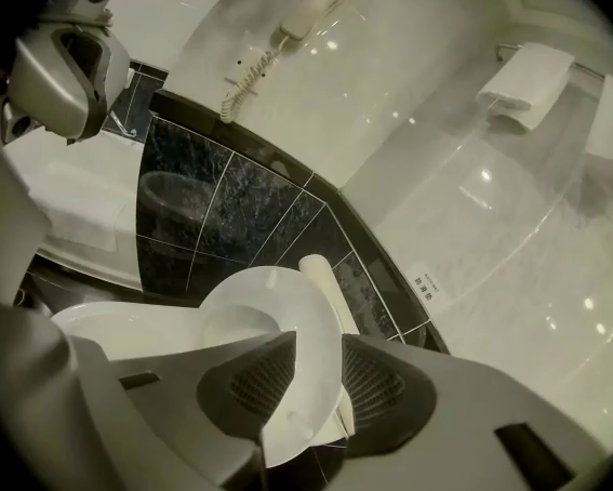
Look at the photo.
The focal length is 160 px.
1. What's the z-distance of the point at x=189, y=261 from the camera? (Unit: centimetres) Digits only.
59.8
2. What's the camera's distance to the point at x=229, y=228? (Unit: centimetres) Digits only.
54.6
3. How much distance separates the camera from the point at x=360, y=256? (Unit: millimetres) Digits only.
397
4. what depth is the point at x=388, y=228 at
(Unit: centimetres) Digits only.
35.5
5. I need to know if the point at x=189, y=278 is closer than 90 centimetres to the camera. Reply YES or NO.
YES
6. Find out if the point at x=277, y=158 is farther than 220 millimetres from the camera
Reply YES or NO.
YES
